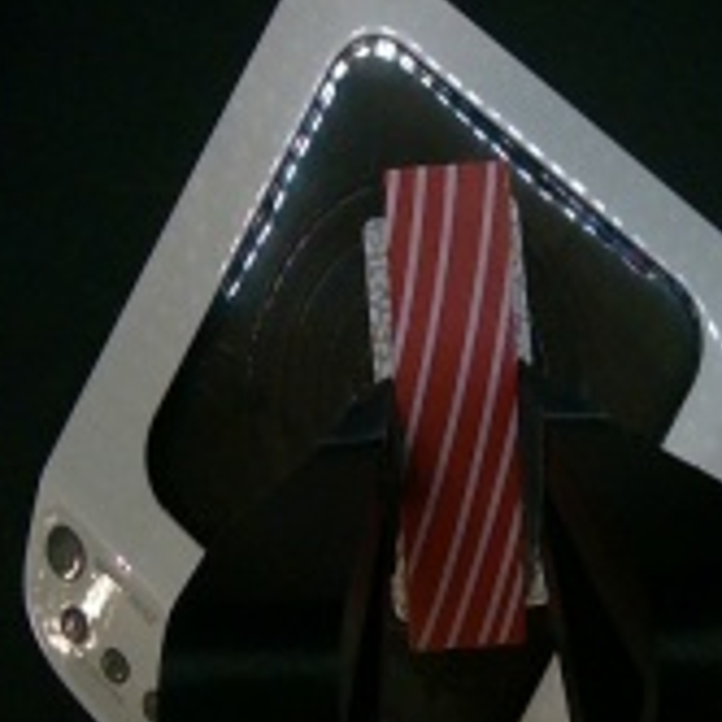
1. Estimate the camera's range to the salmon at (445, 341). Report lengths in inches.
Roughly 5.1 inches.
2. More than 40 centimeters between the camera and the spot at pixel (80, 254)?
no
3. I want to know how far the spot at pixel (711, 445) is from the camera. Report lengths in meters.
The spot at pixel (711, 445) sits about 0.164 meters away.
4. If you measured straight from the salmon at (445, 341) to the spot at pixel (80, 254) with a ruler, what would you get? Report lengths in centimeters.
My estimate is 14.3 centimeters.
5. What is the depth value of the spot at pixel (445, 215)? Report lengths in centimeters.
Approximately 12.9 centimeters.
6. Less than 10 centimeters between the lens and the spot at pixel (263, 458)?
no
